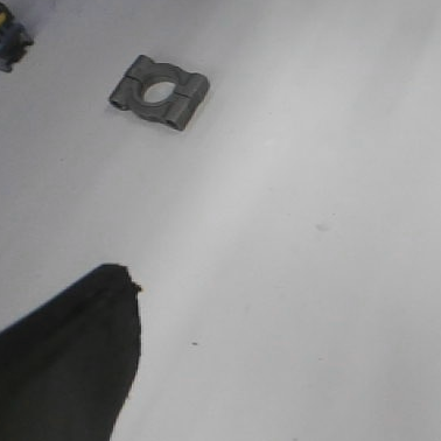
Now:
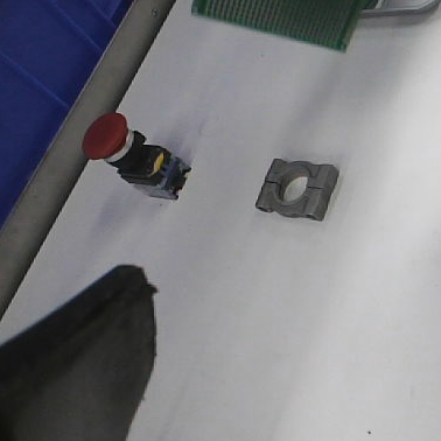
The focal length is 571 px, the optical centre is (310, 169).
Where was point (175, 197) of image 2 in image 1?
[8, 70]
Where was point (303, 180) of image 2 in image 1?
[169, 85]
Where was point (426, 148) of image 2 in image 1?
[304, 83]
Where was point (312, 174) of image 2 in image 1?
[181, 80]
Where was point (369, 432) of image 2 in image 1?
[194, 343]
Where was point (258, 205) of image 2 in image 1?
[112, 100]
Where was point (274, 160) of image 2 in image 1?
[140, 56]
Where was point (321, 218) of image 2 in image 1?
[182, 128]
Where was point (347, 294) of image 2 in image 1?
[196, 208]
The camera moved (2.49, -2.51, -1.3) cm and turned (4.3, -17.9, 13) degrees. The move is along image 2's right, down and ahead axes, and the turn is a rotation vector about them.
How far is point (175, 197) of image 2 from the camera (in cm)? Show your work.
Same point in image 1: (8, 70)
Lens distortion: small
Corrected for the turn = (8, 70) rotated by (-4.3, 17.9, -13) degrees = (202, 165)
Disparity in y = 165 - 197 = -32 px
Pixels from centre = 165 - 169 = -4 px
Depth = (focal length * move down - pixels from centre * move ahead) / disparity = (571 * (-2.51) - (-4) * (-1.3)) / (-32) = (-1433.21 - 5.2) / (-32) = -1438.41 / (-32) = 45.0 cm
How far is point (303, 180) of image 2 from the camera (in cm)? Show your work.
Same point in image 1: (169, 85)
Lens distortion: small
Corrected for the turn = (169, 85) rotated by (-4.3, 17.9, -13) degrees = (339, 143)
Disparity in y = 143 - 180 = -37 px
Pixels from centre = 143 - 169 = -26 px
Depth = (focal length * move down - pixels from centre * move ahead) / disparity = (571 * (-2.51) - (-26) * (-1.3)) / (-37) = (-1433.21 - 33.8) / (-37) = -1467.01 / (-37) = 39.6 cm
